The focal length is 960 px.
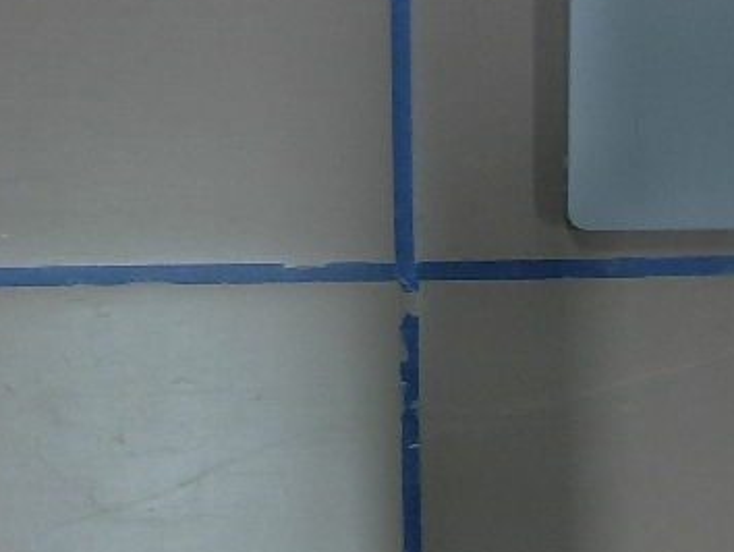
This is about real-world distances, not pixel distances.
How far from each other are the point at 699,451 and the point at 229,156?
0.29 meters

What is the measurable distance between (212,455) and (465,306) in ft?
0.51

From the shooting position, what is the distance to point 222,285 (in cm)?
49.5

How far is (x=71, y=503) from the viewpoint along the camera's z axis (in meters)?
0.50

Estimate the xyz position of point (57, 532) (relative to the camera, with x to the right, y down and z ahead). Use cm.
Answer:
(-16.5, 13.7, 49.9)

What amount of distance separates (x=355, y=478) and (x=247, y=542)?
67 millimetres

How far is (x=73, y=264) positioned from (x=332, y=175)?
5.57 inches

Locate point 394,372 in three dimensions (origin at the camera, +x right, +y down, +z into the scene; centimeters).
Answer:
(1.5, 5.0, 50.1)

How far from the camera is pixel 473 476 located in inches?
19.92

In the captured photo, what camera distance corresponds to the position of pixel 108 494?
1.637ft

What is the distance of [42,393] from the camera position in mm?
495

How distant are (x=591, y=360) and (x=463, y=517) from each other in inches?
4.21

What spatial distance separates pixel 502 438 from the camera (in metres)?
0.51

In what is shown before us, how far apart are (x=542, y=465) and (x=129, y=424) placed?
0.22 meters

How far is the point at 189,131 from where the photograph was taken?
49.0 centimetres

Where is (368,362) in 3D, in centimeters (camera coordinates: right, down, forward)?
(0.0, 4.5, 50.1)

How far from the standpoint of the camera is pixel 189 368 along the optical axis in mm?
497

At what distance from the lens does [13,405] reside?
0.49 metres
